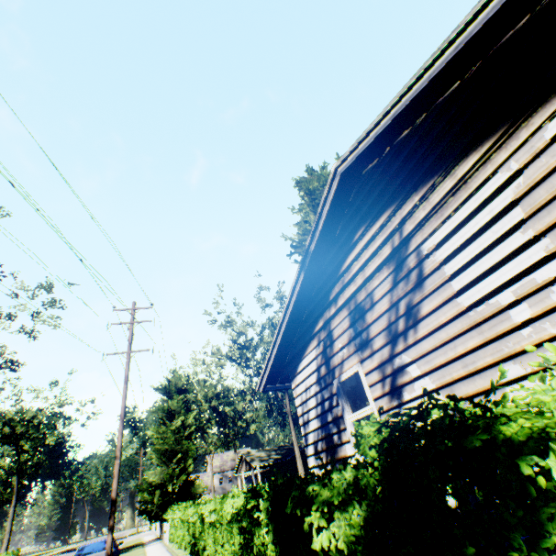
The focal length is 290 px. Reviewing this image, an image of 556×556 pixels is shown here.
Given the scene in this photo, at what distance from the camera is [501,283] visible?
11.0ft

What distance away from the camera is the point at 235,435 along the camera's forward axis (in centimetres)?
5556

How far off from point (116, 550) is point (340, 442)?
15.2 meters

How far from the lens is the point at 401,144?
4.88 meters

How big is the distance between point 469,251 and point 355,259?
2318 millimetres

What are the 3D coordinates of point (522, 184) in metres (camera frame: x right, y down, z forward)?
(2.70, -1.03, 3.19)

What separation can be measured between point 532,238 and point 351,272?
311 centimetres

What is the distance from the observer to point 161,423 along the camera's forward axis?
113ft

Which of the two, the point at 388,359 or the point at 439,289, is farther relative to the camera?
the point at 388,359

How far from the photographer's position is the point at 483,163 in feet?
11.8

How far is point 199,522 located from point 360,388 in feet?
28.5

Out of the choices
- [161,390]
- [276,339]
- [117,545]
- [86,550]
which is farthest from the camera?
[161,390]

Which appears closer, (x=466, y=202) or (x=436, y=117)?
(x=466, y=202)

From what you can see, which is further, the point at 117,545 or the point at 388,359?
the point at 117,545

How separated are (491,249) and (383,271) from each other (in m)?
1.79

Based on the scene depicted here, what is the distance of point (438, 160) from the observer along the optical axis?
420cm

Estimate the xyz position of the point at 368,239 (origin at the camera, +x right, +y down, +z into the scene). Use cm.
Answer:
(171, -72, 552)

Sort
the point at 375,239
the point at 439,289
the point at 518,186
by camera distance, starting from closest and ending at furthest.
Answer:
the point at 518,186 → the point at 439,289 → the point at 375,239

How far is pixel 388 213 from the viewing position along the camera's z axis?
5.07 meters

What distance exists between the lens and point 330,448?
628 cm

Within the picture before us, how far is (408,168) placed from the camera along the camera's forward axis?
4.70m

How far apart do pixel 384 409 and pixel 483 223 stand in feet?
10.7

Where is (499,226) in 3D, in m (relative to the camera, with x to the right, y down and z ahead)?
(2.60, -0.60, 3.39)
